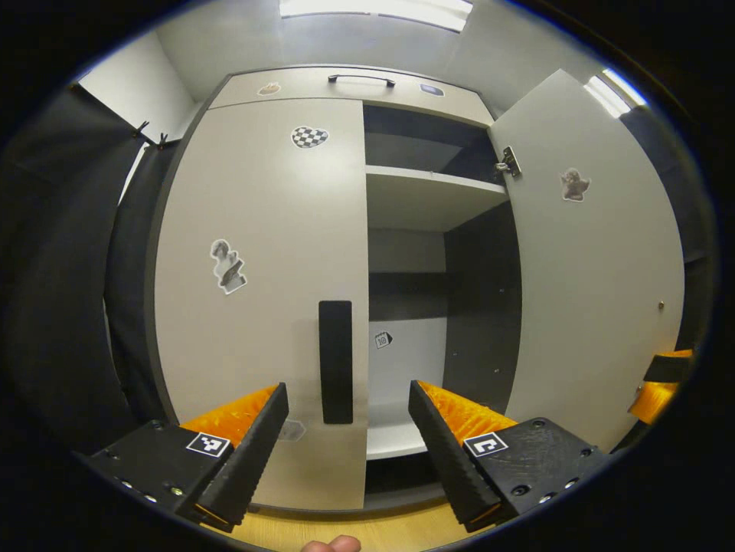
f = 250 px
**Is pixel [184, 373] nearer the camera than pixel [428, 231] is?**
Yes

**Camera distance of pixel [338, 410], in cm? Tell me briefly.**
Roughly 19.5 cm from the viewpoint.

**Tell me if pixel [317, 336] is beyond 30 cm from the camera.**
No

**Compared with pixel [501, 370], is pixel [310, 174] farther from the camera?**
No

